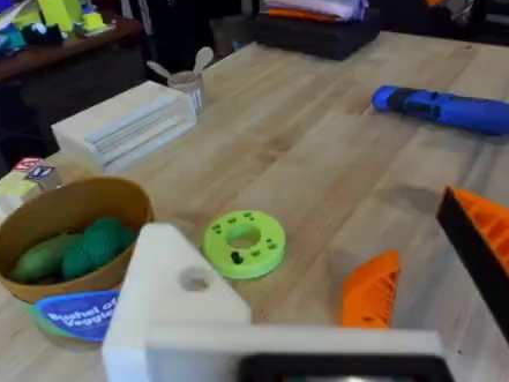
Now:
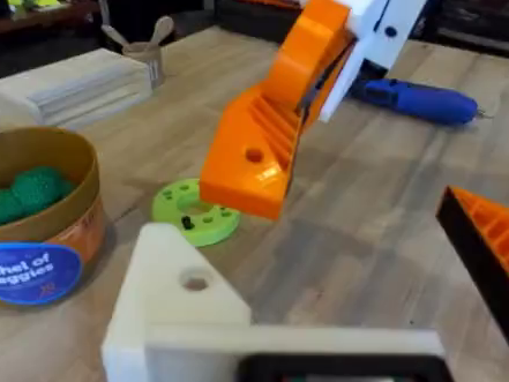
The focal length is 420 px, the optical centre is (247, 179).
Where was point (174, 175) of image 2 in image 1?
[222, 207]
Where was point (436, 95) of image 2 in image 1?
[481, 107]
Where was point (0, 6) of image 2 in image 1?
[53, 35]
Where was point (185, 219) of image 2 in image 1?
[234, 254]
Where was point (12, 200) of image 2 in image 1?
[82, 253]
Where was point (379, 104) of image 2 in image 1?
[421, 117]
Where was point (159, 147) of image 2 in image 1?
[207, 177]
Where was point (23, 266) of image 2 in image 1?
[95, 310]
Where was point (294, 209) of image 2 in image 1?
[338, 238]
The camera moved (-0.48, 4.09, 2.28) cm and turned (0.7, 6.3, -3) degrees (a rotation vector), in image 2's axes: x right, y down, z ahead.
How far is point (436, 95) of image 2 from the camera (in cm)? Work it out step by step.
In image 1: (481, 107)
Lens distortion: small
With the camera's turn undone = (481, 107) rotated by (-0.7, -6.3, 3) degrees = (426, 126)
Disparity in y = 126 - 95 = 31 px
Pixels from centre = 126 - 179 = -53 px
Depth = (focal length * move down - pixels from centre * move ahead) / disparity = (420 * 4.09 - (-53) * 2.28) / 31 = (1717.8 - (-120.84)) / 31 = 1838.64 / 31 = 59.3 cm
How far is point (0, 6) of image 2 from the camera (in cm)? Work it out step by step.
In image 1: (53, 35)
Lens distortion: small
With the camera's turn undone = (53, 35) rotated by (-0.7, -6.3, 3) degrees = (3, 21)
Disparity in y = 21 - 6 = 15 px
Pixels from centre = 21 - 179 = -158 px
Depth = (focal length * move down - pixels from centre * move ahead) / disparity = (420 * 4.09 - (-158) * 2.28) / 15 = (1717.8 - (-360.24)) / 15 = 2078.04 / 15 = 138.5 cm
